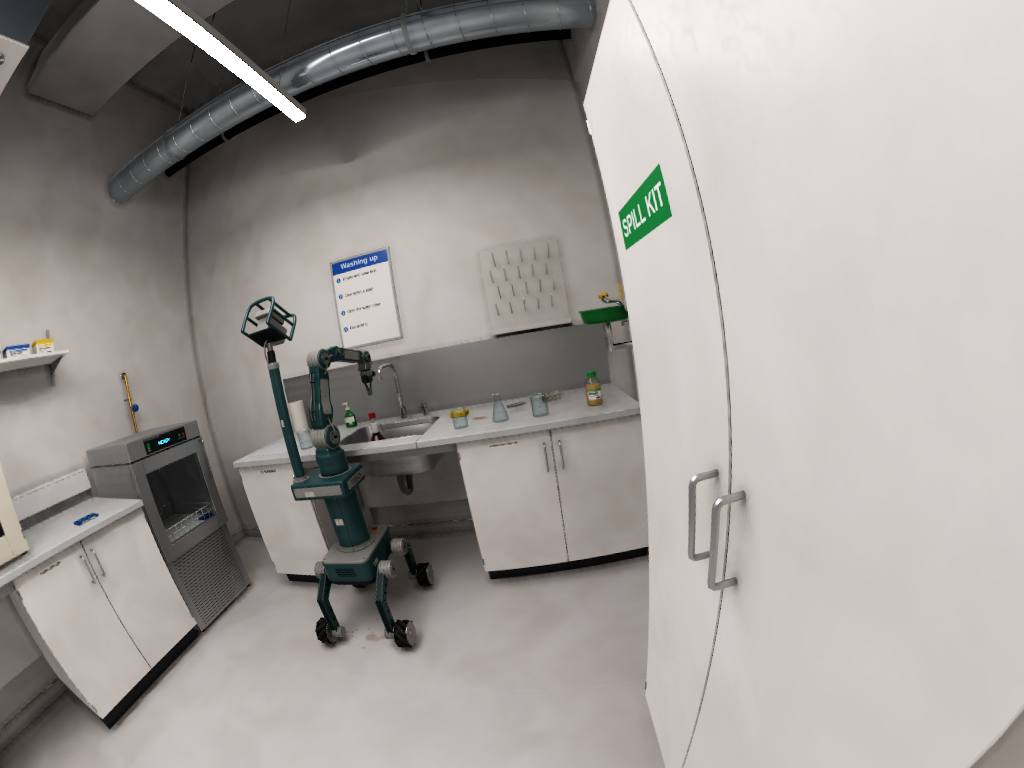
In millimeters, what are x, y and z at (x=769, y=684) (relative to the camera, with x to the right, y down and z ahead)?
(299, 349, 283)

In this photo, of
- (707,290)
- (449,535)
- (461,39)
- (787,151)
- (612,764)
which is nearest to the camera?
(787,151)

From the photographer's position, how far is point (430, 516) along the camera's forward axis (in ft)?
8.69

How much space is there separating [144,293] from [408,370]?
7.466 feet

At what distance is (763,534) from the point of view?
0.34m

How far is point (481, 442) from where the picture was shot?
1.80 m

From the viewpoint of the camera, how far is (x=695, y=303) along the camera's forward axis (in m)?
0.46

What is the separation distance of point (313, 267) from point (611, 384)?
2190mm

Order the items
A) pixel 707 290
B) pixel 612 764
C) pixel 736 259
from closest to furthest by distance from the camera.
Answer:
pixel 736 259, pixel 707 290, pixel 612 764

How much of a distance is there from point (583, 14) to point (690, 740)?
9.088 feet

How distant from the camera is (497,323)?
2421mm

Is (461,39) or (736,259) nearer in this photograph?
(736,259)

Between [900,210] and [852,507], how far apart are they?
20.6 cm

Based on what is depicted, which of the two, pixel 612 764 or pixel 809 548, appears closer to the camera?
pixel 809 548

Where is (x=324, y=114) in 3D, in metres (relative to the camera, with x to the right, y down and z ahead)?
(-1.436, -2.064, 2.233)

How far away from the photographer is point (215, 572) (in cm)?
172.9

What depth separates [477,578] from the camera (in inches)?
80.08

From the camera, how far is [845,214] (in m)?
0.17

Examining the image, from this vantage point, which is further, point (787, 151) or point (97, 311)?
point (97, 311)

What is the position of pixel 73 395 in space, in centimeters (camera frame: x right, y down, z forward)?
(-272.9, 7.2, 129.3)

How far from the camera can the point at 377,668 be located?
1.35m

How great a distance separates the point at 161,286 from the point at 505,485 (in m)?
3.08

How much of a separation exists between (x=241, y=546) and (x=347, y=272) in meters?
2.48
